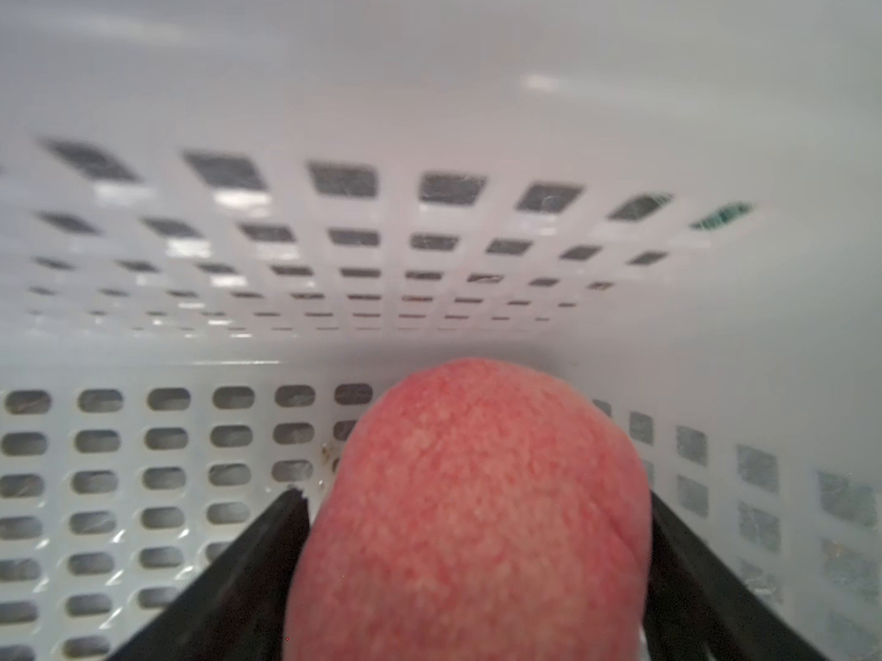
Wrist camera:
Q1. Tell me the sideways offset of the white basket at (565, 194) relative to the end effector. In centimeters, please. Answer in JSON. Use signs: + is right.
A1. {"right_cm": 1.1}

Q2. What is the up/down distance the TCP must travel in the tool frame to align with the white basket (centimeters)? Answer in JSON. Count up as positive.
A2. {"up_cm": 7.5}

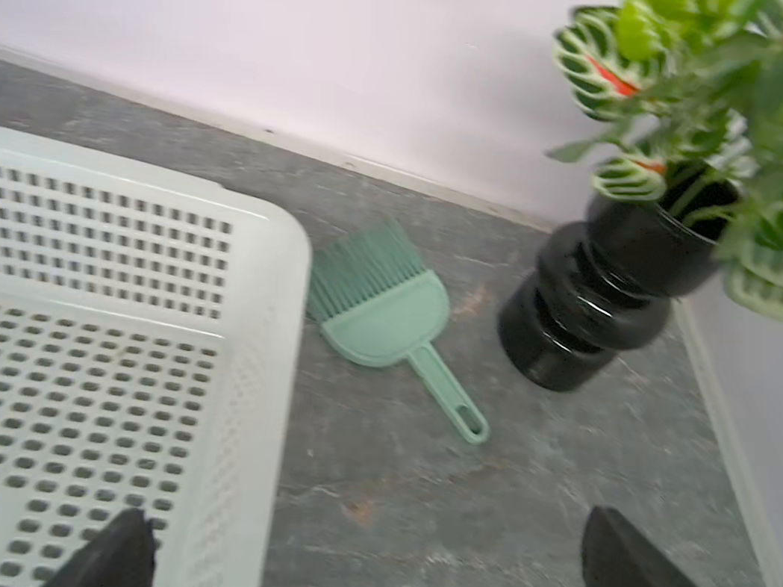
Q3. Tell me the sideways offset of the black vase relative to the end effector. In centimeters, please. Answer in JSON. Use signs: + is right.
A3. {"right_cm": 15.6}

